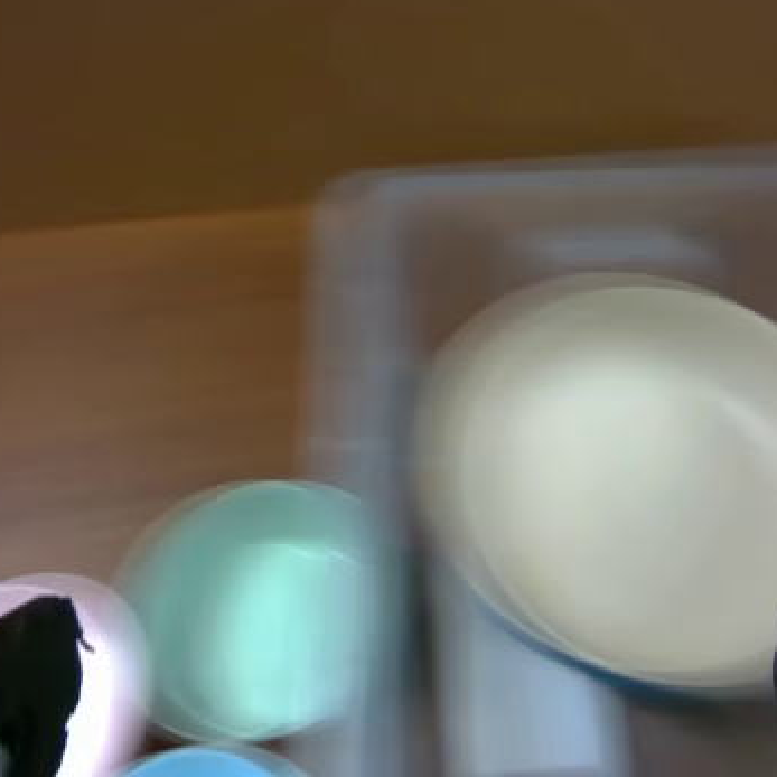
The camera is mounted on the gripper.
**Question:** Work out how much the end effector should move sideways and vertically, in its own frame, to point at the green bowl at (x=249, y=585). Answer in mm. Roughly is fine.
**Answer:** left by 97 mm; down by 196 mm

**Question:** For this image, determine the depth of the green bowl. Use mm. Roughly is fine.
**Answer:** 383 mm

